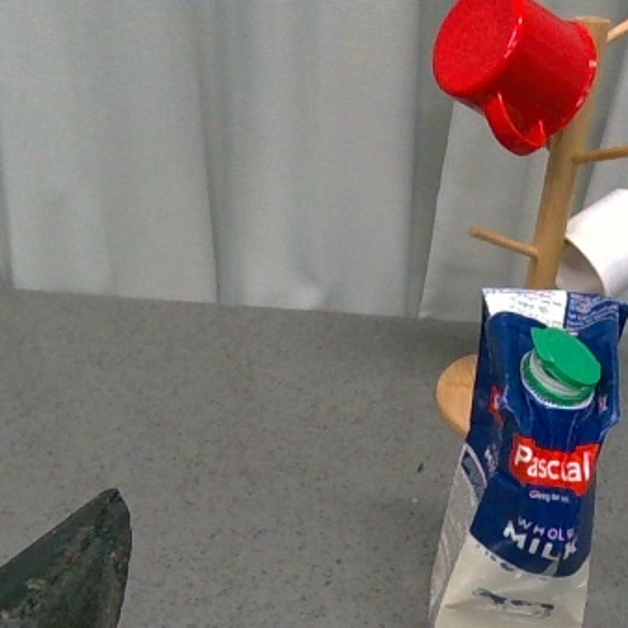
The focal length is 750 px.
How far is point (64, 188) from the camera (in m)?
0.67
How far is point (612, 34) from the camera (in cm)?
44.8
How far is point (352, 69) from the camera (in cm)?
59.9
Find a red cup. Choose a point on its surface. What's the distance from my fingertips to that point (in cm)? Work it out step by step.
Where the fingertips would meet: at (440, 518), depth: about 10.2 cm
Red cup: at (521, 64), depth: about 40.0 cm
Forward = object depth - fingertip depth = 40.0 - 10.2 = 29.8 cm
Right of the fingertips: about 7.4 cm
Down from the fingertips: about -19.1 cm
Straight-line distance = sqrt(forward^2 + right^2 + down^2) = sqrt(29.8^2 + 7.4^2 + (-19.1)^2) = 36.2 cm
